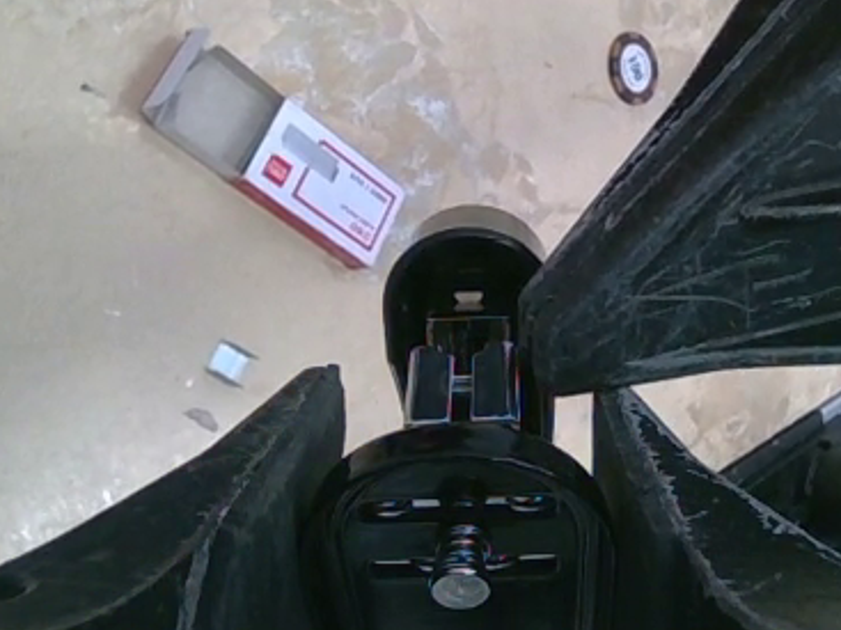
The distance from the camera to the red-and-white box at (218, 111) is 35.7 centimetres.
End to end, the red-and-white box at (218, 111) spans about 10.7 centimetres.
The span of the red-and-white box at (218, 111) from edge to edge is 3.9 centimetres.
